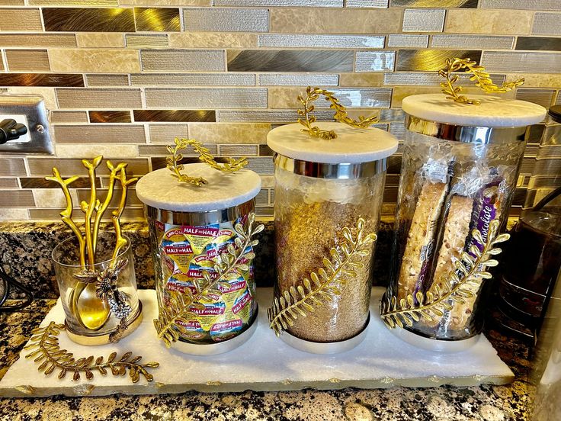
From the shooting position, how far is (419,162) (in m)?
0.59

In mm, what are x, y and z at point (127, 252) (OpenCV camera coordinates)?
(-226, 63, 627)

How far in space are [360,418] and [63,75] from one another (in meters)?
0.64

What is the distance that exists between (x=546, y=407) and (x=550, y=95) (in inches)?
18.7

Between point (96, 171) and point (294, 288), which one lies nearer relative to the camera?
point (294, 288)

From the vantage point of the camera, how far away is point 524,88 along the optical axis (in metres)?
0.68

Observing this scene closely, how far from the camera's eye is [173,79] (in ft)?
2.13

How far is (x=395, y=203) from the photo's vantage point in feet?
2.43

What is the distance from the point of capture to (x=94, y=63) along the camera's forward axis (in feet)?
2.09

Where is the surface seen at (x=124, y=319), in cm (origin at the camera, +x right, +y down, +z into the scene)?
(-23, 16, 63)

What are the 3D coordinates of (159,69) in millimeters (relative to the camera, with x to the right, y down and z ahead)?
(-183, -213, 644)

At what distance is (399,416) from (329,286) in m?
0.18

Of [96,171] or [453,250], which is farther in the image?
[96,171]

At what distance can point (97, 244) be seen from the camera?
70 centimetres

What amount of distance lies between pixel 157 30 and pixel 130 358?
1.55ft

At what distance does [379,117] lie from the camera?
0.69 metres

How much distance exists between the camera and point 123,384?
1.83ft

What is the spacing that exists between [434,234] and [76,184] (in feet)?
1.87

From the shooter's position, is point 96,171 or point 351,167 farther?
point 96,171

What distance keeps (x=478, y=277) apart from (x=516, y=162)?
161 millimetres

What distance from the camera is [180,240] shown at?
0.54 meters
